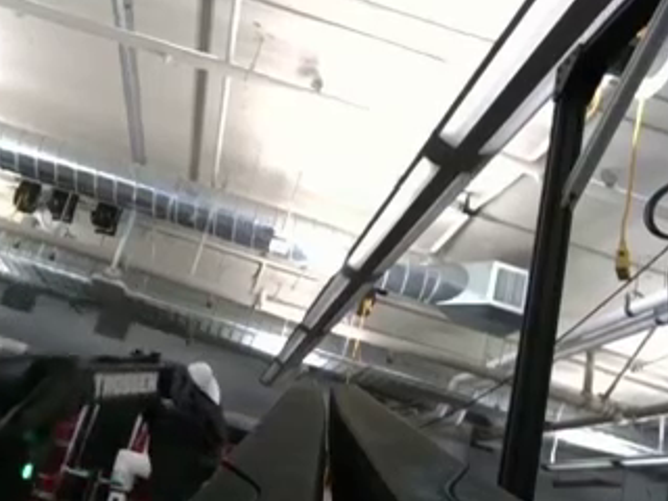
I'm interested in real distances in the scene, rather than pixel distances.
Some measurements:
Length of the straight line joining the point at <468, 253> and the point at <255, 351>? about 1.75 metres
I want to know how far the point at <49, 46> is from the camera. about 3.19 metres
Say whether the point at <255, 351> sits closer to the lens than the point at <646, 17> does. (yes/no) no
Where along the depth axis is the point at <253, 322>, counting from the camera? about 4.72 metres
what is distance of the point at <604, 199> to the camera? about 3.23 metres
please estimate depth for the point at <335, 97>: about 3.04 metres
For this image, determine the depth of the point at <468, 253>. about 3.96 metres
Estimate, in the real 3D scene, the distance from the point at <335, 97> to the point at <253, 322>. about 2.13 metres
